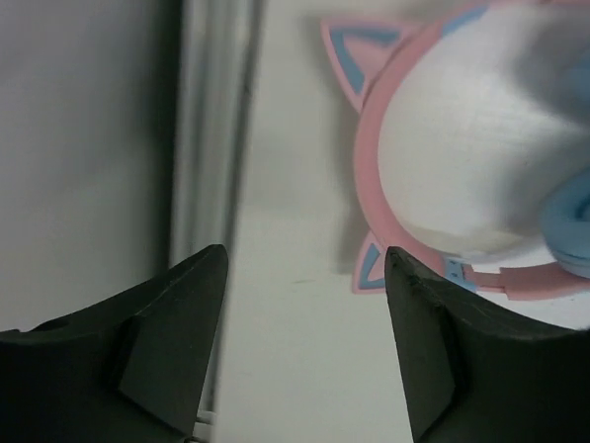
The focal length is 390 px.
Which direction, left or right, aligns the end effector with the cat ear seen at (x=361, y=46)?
Right

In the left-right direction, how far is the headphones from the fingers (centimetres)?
Right: 16.6cm

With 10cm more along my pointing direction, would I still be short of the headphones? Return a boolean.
False

